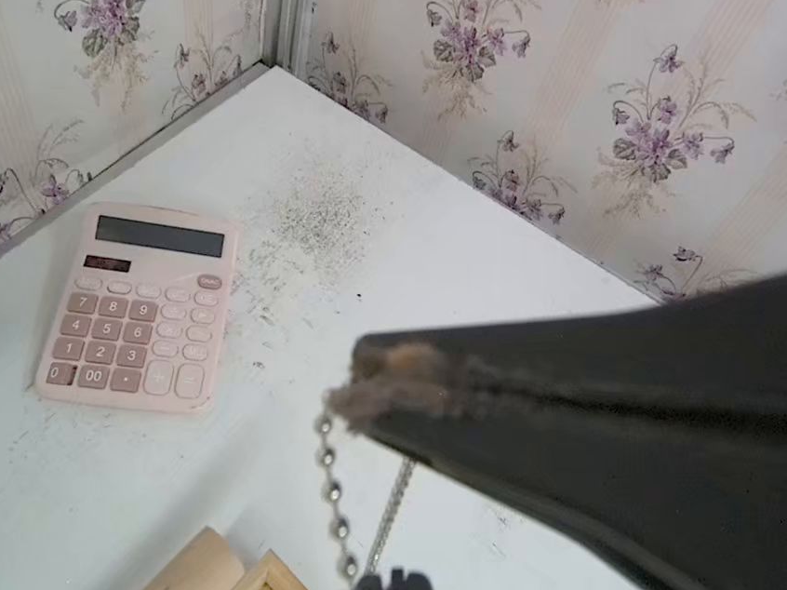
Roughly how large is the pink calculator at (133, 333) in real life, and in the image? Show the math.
Physical size ≈ 14.6 cm
Edge pixels: (121, 407), (154, 208)
Size in pixels = √((154 − 121)² + (407 − 208)²) = 202 px
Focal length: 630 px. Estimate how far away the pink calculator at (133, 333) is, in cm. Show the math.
Distance from the camera = focal length × physical size / size in pixels = 630 × 14.6 / 202 = 45.5 cm
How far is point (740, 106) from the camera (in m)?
0.551
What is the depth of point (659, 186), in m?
0.633
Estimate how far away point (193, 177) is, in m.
0.588
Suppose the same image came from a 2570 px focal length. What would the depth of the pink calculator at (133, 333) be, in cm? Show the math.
Distance from the camera = focal length × physical size / size in pixels = 2570 × 14.6 / 202 = 185.8 cm
